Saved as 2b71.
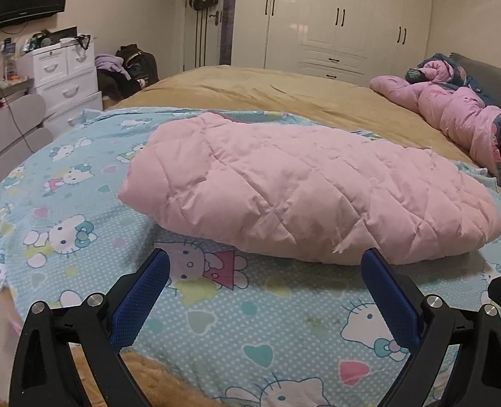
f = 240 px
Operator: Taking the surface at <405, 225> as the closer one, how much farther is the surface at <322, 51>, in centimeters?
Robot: About 193.9 cm
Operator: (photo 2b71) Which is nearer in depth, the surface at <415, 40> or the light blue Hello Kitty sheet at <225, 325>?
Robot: The light blue Hello Kitty sheet at <225, 325>
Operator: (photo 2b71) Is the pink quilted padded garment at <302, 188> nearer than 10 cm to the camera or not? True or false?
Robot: False
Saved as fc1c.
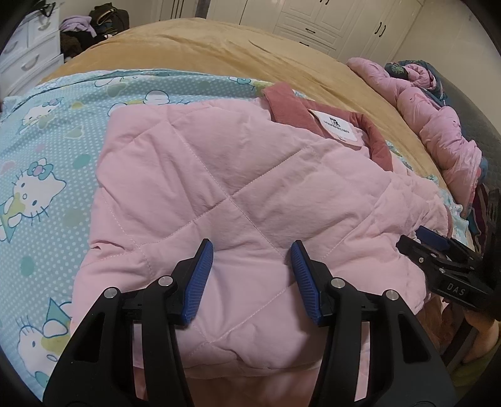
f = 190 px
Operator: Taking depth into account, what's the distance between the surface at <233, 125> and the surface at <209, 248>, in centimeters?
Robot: About 8.8 cm
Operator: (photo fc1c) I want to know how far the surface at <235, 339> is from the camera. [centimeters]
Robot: About 7.8 cm
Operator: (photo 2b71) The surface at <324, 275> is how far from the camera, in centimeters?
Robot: About 26.4 cm
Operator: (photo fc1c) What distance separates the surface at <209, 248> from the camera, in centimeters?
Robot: About 10.5 cm
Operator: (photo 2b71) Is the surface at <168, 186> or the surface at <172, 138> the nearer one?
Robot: The surface at <168, 186>
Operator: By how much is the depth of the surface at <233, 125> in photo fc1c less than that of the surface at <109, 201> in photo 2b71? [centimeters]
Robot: 19.4 cm
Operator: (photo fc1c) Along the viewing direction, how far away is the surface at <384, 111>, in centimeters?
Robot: About 63.4 cm
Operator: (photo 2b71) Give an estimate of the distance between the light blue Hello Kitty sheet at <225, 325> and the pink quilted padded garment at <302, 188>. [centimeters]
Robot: About 16.1 cm
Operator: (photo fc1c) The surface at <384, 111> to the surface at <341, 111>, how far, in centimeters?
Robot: About 59.6 cm
